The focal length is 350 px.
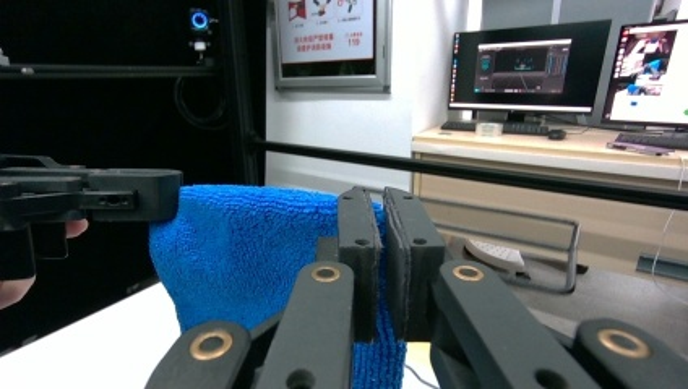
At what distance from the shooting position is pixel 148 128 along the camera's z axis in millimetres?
1409

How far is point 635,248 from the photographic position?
115.8 centimetres

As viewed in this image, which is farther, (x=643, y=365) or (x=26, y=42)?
(x=26, y=42)

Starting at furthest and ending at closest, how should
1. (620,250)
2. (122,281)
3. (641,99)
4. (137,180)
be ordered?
(122,281) → (641,99) → (620,250) → (137,180)

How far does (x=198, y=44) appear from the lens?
1.47m

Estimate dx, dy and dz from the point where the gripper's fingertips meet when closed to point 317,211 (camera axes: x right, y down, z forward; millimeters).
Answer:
(-18, -1, 6)

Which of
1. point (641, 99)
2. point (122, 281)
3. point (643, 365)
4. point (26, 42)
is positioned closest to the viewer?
point (643, 365)

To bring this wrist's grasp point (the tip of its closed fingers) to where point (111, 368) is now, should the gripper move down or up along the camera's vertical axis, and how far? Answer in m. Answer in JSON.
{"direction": "down", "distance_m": 0.228}

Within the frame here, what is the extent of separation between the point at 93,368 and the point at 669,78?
179.6cm

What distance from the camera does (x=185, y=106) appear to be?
4.939 ft

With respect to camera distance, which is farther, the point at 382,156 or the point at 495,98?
the point at 495,98

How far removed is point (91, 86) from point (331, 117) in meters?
0.93

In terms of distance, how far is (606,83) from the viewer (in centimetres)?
140.3

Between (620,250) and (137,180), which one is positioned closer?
(137,180)

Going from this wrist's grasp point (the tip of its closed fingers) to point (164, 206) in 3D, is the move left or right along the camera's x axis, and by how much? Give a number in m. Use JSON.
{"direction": "left", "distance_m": 0.099}

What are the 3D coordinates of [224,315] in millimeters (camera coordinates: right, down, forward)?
(-57, 59, 170)

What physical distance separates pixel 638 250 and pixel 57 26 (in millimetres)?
2018

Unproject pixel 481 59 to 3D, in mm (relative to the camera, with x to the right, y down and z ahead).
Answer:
(638, -626, 1627)

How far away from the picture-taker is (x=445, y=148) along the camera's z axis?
1379 mm

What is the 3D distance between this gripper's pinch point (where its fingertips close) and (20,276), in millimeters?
176

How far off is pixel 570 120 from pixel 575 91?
0.23 meters

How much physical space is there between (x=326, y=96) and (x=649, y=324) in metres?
1.65

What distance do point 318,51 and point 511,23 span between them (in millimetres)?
961

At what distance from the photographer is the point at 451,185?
1.48 metres

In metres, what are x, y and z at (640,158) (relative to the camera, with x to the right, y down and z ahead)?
(0.913, -0.111, 1.076)

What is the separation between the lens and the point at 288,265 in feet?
0.45

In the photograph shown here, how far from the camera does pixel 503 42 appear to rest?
1.56 metres
